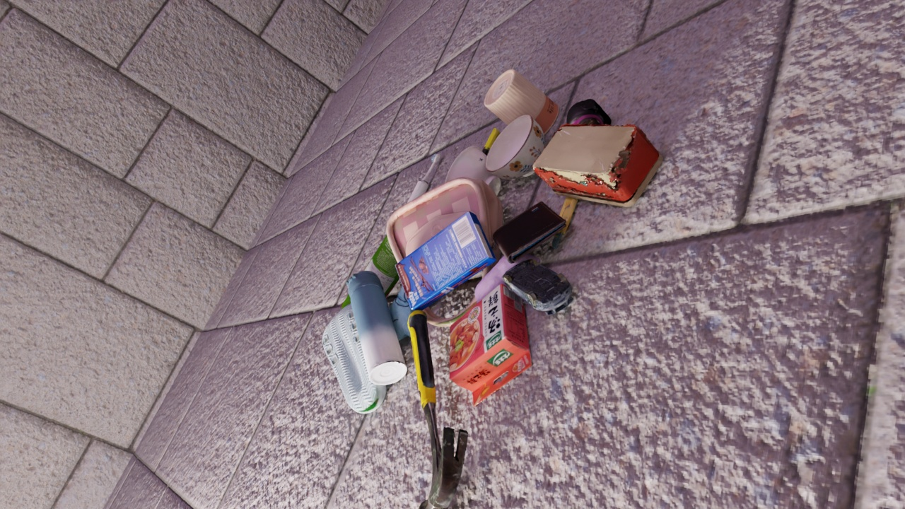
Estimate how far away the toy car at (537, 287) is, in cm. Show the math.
Opposite edges: (514, 266), (565, 307)
Actual size across the view ≈ 8.7 cm
Size in pixels = √((565 − 514)² + (307 − 266)²) = 65 px
Focal length ≈ 650 px
Depth = focal length × actual size / size in pixels = 650 × 8.7 / 65 = 87.0 cm
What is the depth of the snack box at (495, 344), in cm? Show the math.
Opposite edges: (449, 374), (526, 317)
Actual size across the view ≈ 12.9 cm
Size in pixels = √((526 − 449)² + (374 − 317)²) = 96 px
Depth = focal length × actual size / size in pixels = 650 × 12.9 / 96 = 87.3 cm
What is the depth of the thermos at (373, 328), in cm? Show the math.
Opposite edges: (358, 272), (391, 384)
Actual size across the view ≈ 20.1 cm
Size in pixels = √((391 − 358)² + (384 − 272)²) = 117 px
Depth = focal length × actual size / size in pixels = 650 × 20.1 / 117 = 111.7 cm
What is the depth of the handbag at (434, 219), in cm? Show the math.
Opposite edges: (394, 211), (452, 323)
Actual size across the view ≈ 20.4 cm
Size in pixels = √((452 − 394)² + (323 − 211)²) = 126 px
Depth = focal length × actual size / size in pixels = 650 × 20.4 / 126 = 105.2 cm
